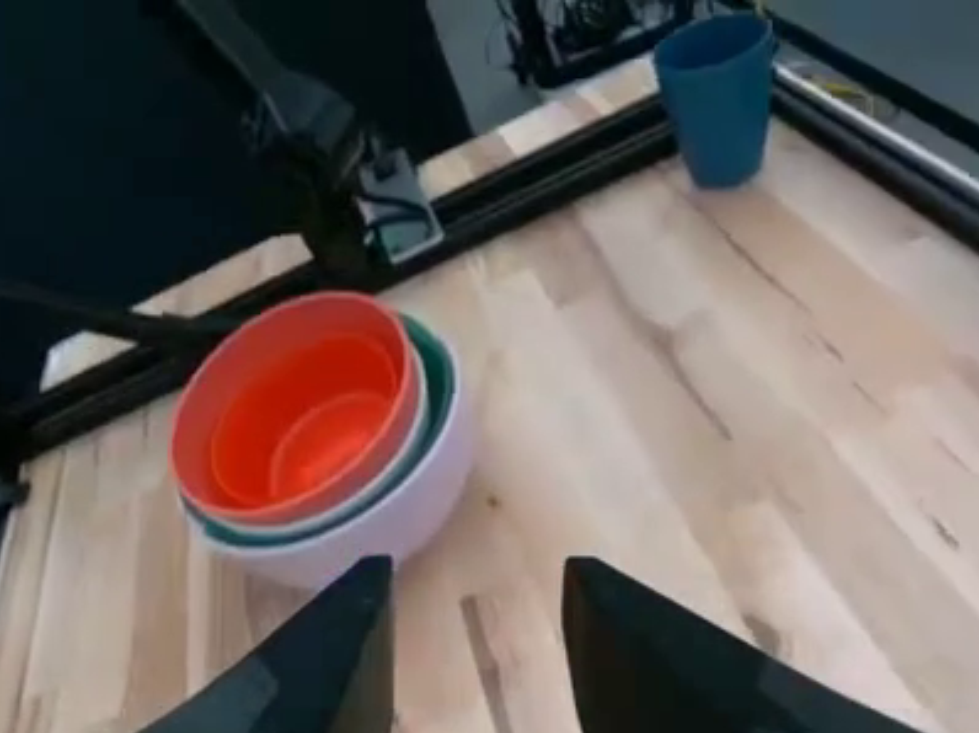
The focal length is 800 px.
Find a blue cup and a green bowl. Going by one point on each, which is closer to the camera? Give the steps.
Blue cup: at (712, 57), depth ≈ 57.4 cm
Green bowl: at (439, 370), depth ≈ 45.3 cm
Depths: 45.3 < 57.4
Closer: green bowl
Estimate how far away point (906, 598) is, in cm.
35.9
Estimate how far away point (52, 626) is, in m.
0.578
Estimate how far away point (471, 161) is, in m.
0.774
